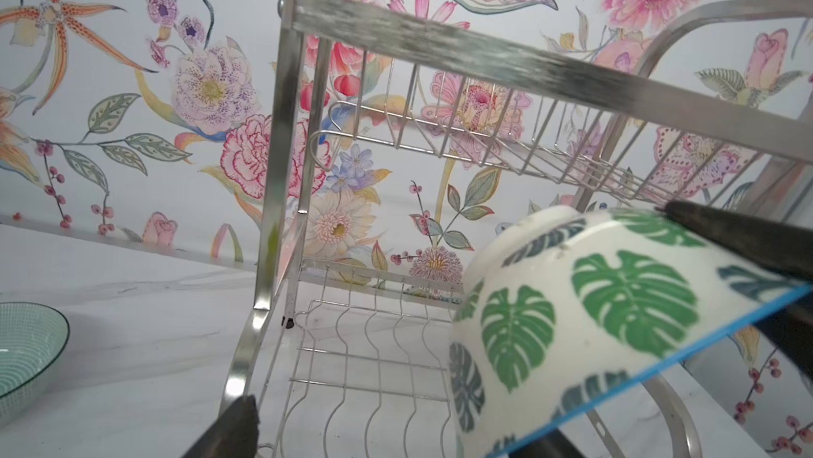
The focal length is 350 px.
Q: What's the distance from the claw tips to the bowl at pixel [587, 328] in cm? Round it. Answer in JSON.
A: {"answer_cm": 6}
